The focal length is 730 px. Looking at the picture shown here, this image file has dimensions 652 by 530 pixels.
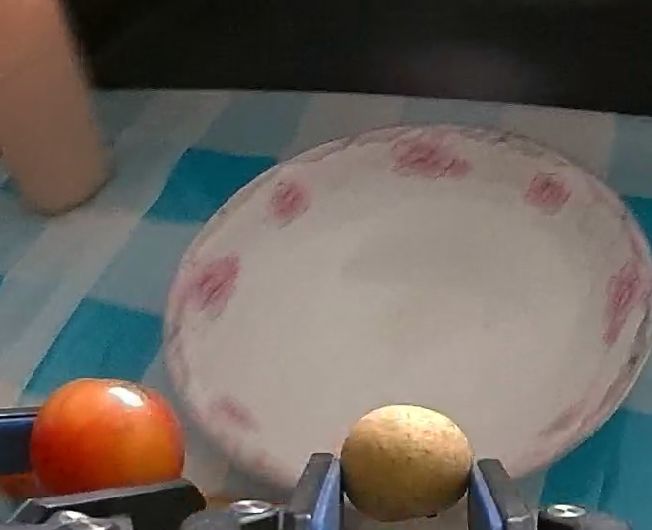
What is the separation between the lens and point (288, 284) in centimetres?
31.1

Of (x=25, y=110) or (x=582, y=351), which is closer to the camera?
(x=582, y=351)

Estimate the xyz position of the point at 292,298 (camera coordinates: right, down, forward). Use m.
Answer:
(-0.014, 0.014, 0.306)

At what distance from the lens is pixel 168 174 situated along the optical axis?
399 millimetres

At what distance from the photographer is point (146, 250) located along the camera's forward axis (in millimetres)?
358

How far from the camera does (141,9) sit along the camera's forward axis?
41.6cm

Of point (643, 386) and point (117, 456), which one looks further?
point (643, 386)

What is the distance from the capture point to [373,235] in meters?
0.321

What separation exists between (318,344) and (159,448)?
0.112m

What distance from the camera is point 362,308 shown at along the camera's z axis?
297mm

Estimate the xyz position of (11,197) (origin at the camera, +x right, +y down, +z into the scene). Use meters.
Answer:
(-0.189, -0.042, 0.411)

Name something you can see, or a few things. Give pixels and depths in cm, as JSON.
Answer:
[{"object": "small brown fruit", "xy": [407, 461], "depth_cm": 13.5}]

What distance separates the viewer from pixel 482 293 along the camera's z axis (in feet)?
0.948

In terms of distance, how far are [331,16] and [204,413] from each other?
22.7 centimetres

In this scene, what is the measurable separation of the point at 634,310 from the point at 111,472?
180 mm

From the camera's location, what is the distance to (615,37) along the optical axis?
31.8cm

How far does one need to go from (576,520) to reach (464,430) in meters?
0.156

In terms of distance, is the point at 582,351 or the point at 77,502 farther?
the point at 582,351
